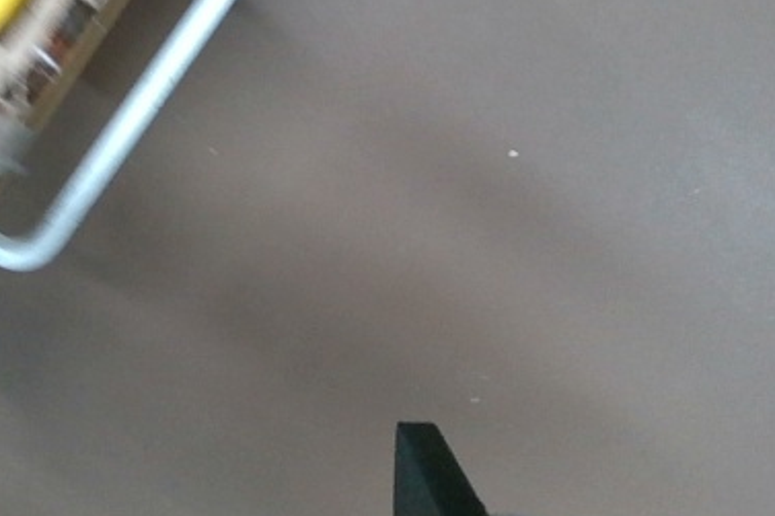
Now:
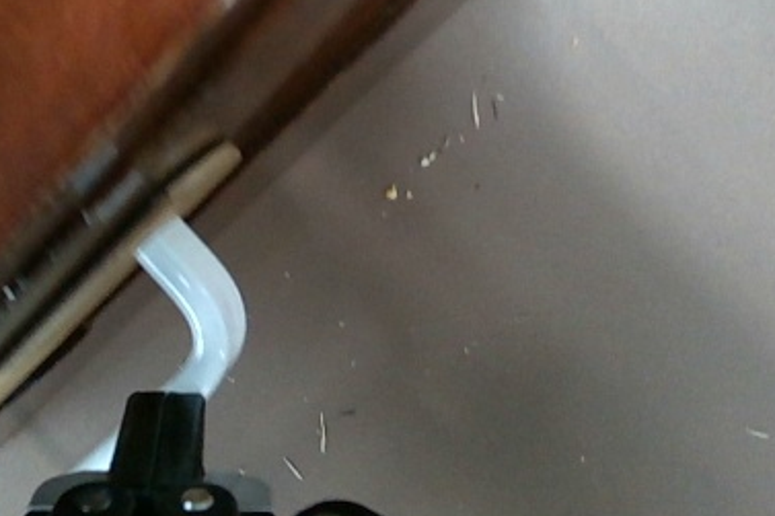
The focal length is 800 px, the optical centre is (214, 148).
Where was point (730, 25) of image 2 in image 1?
out of view
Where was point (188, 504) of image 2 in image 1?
on the gripper
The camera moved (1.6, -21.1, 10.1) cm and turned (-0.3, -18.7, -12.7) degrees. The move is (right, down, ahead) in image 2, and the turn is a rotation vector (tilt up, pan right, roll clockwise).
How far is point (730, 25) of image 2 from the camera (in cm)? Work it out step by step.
In image 1: out of view, so can't triangulate
Estimated depth ≈ 24.6 cm
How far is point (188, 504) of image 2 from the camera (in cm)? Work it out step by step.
In image 1: it moves with the camera, so can't triangulate
Estimated depth ≈ 11.6 cm
